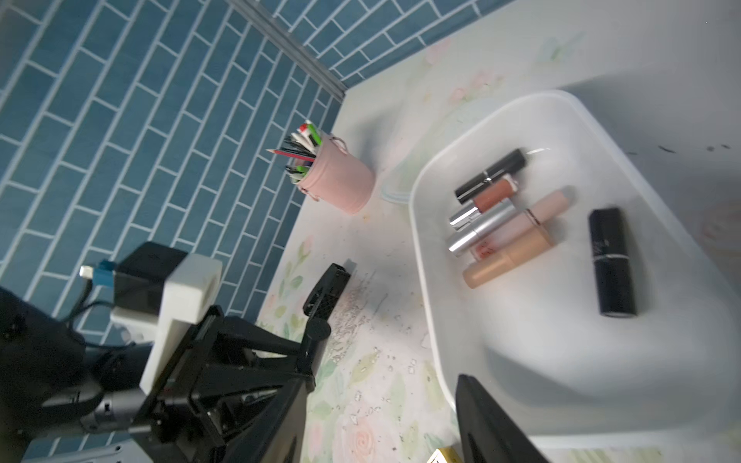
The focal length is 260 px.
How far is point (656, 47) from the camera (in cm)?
23.5
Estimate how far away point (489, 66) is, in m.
0.375
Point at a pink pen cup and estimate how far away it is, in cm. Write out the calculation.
Location: (338, 180)
Edge pixels: (314, 162), (370, 194)
Size in the image = sqrt((370 - 314)^2 + (194 - 162)^2) = 64 px
Physical size ≈ 11.4 cm
Depth = focal length * physical size / size in the image = 260 * 11.4 / 64 = 46.3 cm
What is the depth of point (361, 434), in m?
0.319
